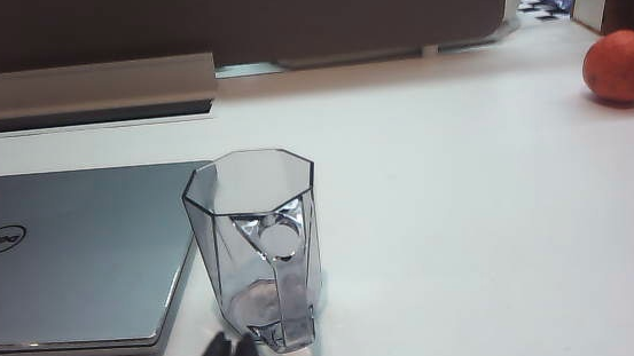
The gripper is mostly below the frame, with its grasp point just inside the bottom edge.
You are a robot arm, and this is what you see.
[request] In which lateral direction, left or right, does the silver laptop @ <52, 267> sit relative to the gripper?
[reply] Left.
[request] Would the silver laptop @ <52, 267> remain out ahead of the end effector after it moves 30 cm forward? Reply YES or NO.
[reply] NO.
